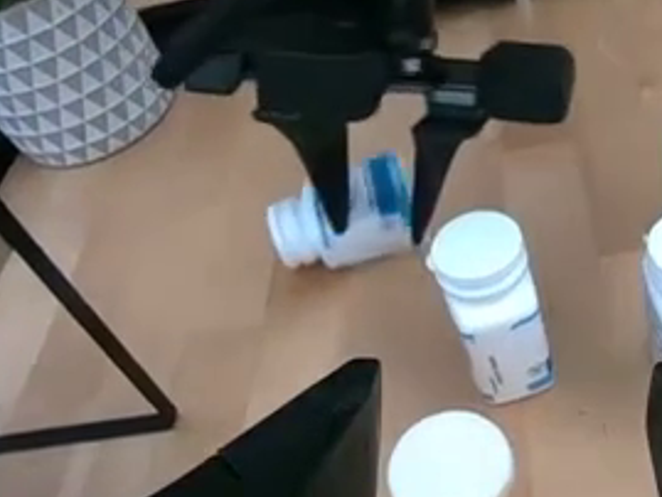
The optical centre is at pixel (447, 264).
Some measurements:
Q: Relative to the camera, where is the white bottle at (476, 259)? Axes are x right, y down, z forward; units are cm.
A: (1.2, -0.2, 32.8)
